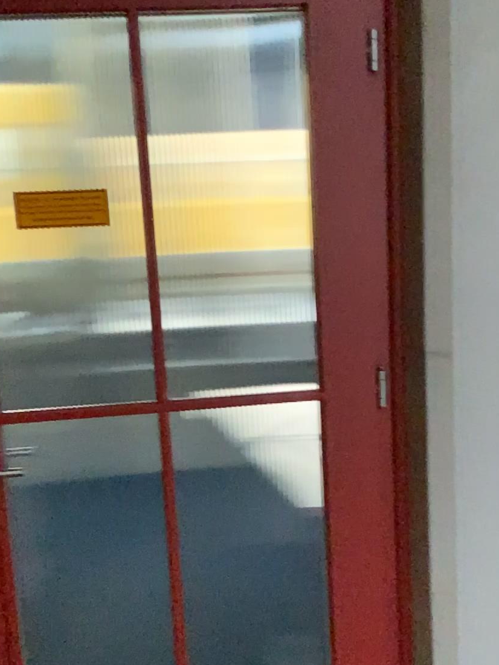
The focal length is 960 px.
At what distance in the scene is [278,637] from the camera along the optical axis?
235cm

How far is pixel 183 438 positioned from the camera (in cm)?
226

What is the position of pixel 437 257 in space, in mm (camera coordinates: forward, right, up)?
(2167, 425, 169)

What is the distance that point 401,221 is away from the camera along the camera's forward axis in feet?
7.17

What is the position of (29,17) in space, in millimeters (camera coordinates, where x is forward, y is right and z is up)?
(2086, -466, 669)

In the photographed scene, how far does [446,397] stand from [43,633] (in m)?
1.12

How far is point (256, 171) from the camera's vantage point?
7.22 feet

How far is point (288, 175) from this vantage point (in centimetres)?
220

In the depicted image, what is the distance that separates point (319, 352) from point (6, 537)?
848 mm

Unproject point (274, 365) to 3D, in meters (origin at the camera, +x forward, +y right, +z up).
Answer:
(2.26, 0.06, -0.08)

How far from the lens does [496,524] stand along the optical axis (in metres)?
2.32

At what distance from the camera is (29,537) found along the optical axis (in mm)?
2257

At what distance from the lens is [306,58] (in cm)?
217

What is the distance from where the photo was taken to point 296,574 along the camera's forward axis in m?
2.32

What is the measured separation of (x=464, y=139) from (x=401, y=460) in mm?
769
